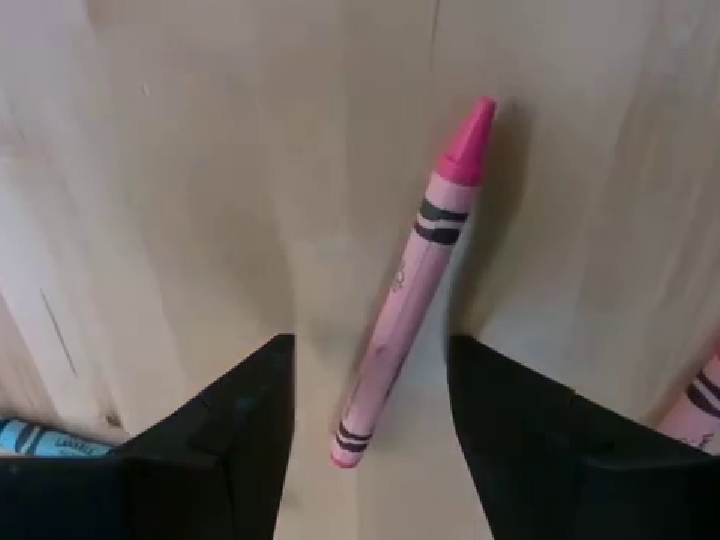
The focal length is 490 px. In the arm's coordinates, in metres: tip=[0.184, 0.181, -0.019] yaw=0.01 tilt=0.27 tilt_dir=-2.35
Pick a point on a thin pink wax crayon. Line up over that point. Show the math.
Thin pink wax crayon: at (408, 285)
Going straight down, the gripper lands at: (378, 358)
Offset right in the image ≈ 0.005 m
Offset up in the image ≈ 0.026 m
Image right, in the arm's axes = (cos(yaw), sin(yaw)) = (cos(0.01), sin(0.01)) = (1.000, 0.010)
Image up, in the arm's axes = (-sin(yaw), cos(yaw)) = (-0.010, 1.000)
Move = offset right * image right + offset up * image up = 0.005 * (1.000, 0.010) + 0.026 * (-0.010, 1.000) = (0.005, 0.026) m
New position = tip + move = (0.184, 0.181) + (0.005, 0.026) = (0.189, 0.207) m
Length of the move = sqrt(0.005^2 + 0.026^2) = 0.026 m
Already lined up (within 0.02 m)? 0.026 >= 0.02, so no
